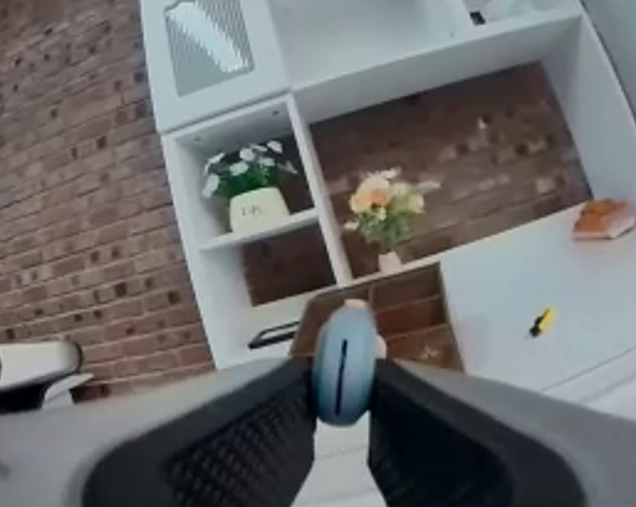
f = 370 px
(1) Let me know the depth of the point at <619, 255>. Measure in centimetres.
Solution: 59.0
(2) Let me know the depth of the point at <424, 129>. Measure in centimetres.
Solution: 97.7
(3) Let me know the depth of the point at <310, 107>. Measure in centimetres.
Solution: 81.9
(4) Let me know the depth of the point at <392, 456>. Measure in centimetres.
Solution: 10.3
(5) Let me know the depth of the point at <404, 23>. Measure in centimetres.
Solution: 88.6
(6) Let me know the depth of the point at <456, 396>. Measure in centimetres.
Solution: 8.7
